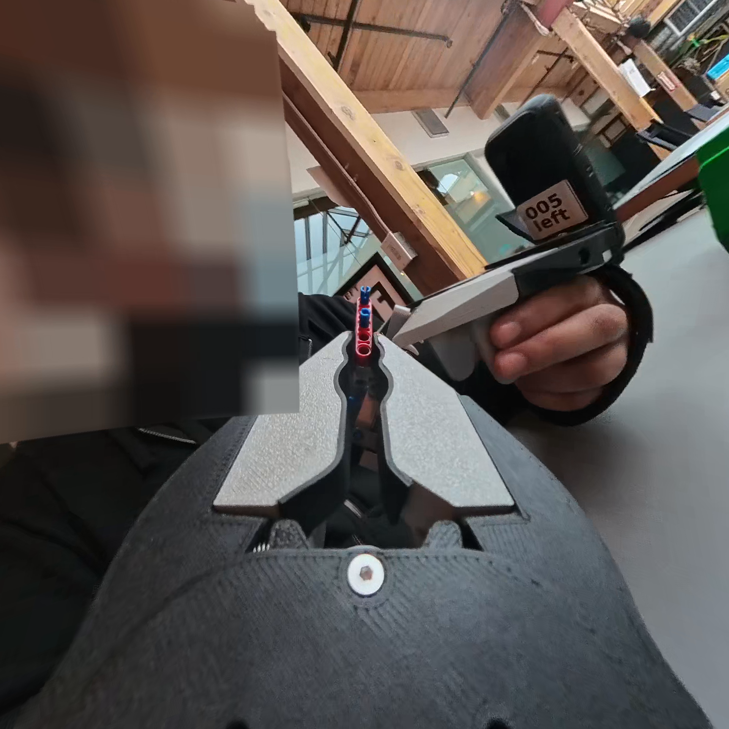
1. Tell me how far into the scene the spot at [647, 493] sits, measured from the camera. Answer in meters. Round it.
0.15 m.
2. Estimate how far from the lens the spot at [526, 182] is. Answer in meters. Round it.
0.20 m.
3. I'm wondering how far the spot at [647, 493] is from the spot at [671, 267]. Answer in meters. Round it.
0.39 m.
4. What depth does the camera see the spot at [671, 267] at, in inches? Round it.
15 in.
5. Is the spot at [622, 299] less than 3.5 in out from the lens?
No.
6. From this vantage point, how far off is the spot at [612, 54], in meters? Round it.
4.71 m.
